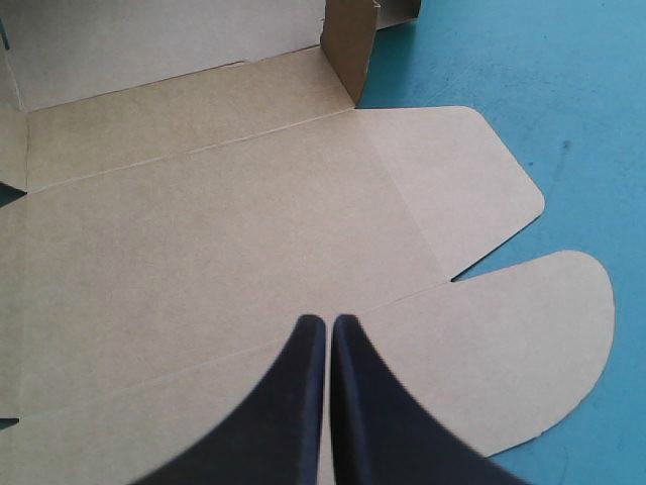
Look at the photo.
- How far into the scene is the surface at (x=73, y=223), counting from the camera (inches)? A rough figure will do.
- 14 inches
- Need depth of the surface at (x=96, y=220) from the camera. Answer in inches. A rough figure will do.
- 14 inches
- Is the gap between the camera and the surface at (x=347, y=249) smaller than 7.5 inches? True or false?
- False
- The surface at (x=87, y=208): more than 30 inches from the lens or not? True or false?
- False
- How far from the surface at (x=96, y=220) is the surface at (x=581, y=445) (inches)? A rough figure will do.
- 14 inches
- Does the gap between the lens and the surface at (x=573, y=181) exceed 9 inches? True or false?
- True
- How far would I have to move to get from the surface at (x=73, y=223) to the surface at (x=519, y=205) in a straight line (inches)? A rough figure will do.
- 13 inches
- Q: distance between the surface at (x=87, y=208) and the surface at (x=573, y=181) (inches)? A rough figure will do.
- 14 inches
